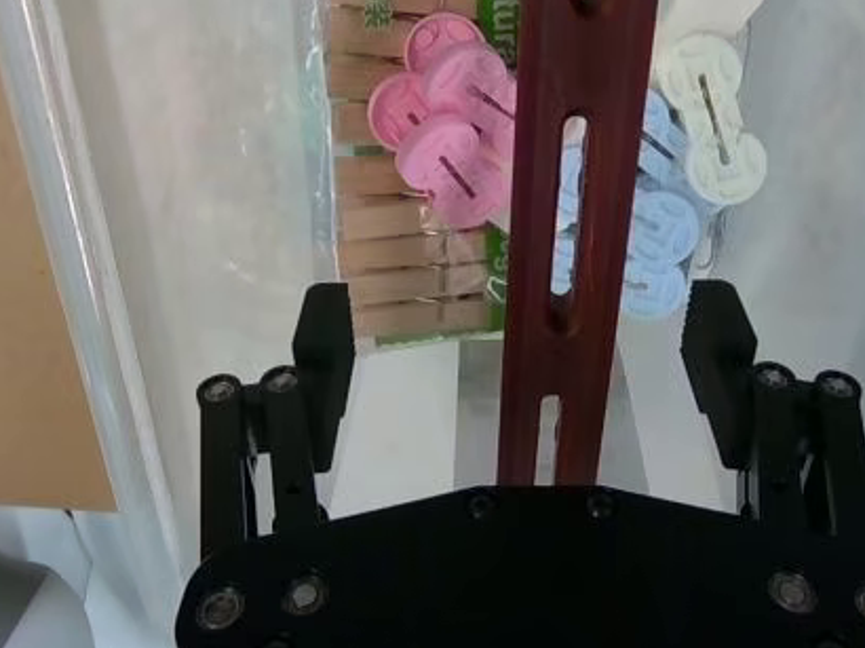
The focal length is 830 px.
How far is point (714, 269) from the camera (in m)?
0.301
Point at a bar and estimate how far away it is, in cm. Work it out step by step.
Pixel: (562, 34)
Opposite edges: (519, 96), (643, 104)
Size in pixels = √((643 - 519)² + (104 - 96)²) = 124 px
Physical size ≈ 1.6 cm
Distance from the camera = focal length · physical size / size in pixels = 830 · 1.6 / 124 = 10.7 cm
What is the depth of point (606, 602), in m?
0.107
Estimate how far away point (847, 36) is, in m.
0.258
